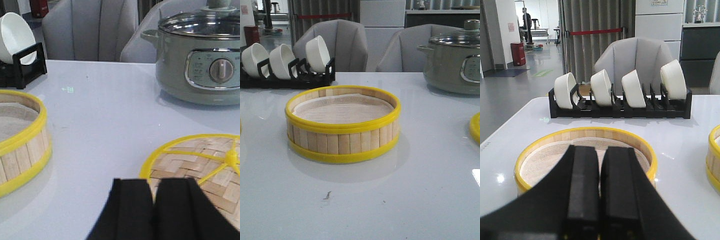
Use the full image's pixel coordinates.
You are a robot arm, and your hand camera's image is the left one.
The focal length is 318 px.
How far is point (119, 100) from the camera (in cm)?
65.9
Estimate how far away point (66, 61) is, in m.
0.910
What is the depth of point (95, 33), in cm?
165.4
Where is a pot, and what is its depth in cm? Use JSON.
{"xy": [220, 57], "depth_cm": 54.3}
